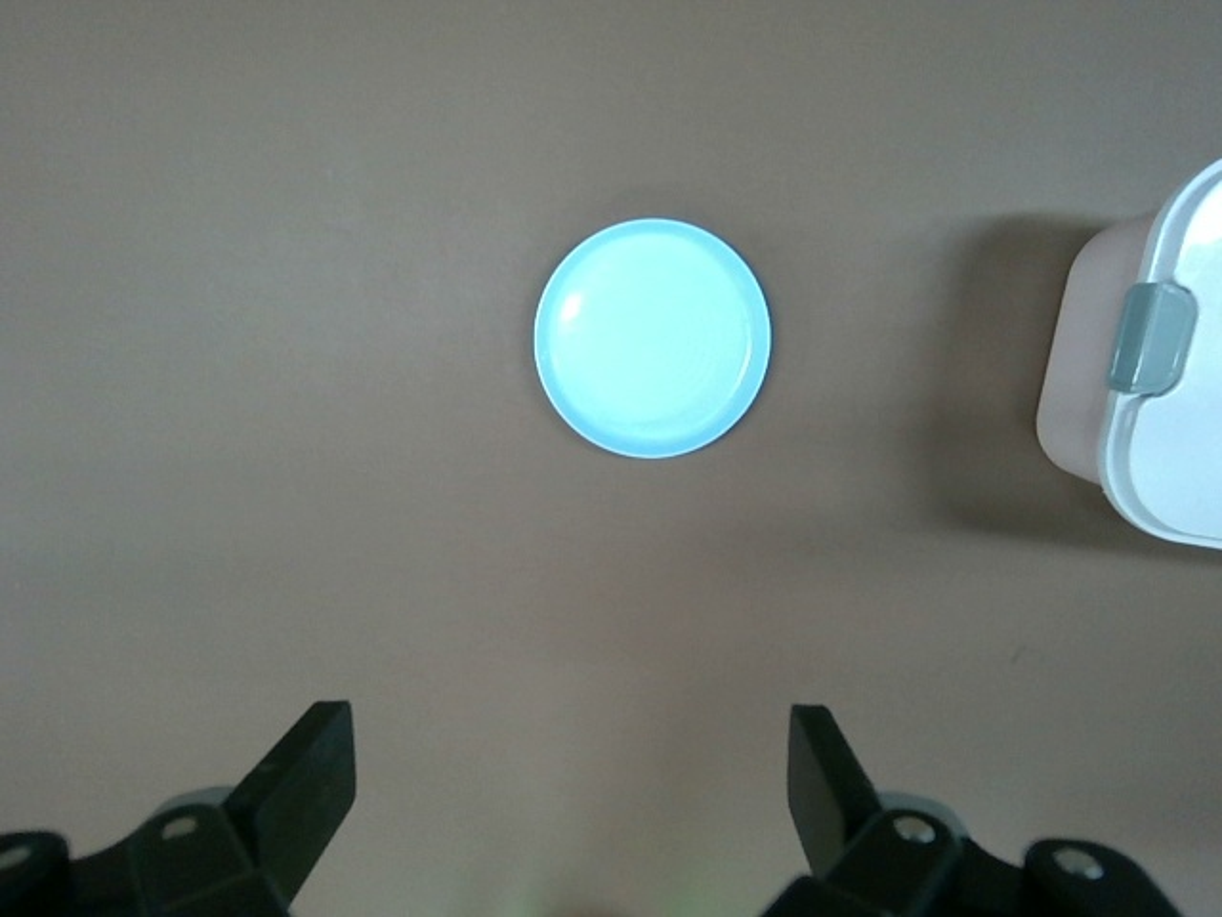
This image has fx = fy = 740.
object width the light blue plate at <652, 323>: 0.186 metres
